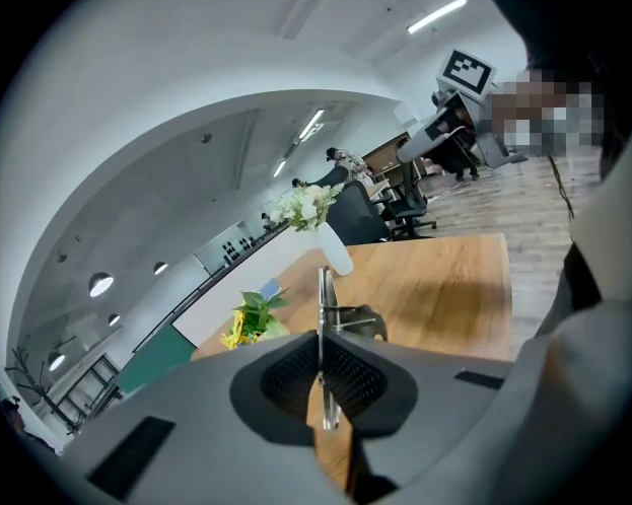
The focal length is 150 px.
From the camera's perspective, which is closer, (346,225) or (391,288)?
(391,288)

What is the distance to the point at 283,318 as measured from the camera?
1.687ft

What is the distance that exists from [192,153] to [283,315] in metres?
4.107

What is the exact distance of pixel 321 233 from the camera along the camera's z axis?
0.485 metres

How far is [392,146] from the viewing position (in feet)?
11.291

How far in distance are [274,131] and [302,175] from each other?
2.396 m

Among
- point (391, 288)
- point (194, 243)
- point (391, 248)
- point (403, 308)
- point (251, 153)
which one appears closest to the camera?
point (403, 308)

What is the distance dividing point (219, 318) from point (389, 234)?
135.2 cm

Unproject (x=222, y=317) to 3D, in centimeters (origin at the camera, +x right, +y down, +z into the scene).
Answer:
(-54.0, 38.0, 76.3)

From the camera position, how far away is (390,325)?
11.05 inches

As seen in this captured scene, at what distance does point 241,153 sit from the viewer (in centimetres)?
361.4

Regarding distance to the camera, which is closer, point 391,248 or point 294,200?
point 294,200

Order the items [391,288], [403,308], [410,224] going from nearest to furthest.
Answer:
[403,308] → [391,288] → [410,224]

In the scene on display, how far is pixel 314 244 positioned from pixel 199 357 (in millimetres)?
998

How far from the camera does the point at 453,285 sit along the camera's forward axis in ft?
0.832

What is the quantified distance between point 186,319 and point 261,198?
19.611ft

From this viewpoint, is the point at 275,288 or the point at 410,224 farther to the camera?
the point at 410,224

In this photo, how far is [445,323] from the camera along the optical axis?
208 mm

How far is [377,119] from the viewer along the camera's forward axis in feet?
11.055

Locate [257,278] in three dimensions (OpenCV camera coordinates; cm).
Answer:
(-36.0, 15.9, 89.2)

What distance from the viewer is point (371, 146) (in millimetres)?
3860

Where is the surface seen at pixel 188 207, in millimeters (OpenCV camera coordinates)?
(-4551, -1624, 4388)

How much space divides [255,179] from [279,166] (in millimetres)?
1227
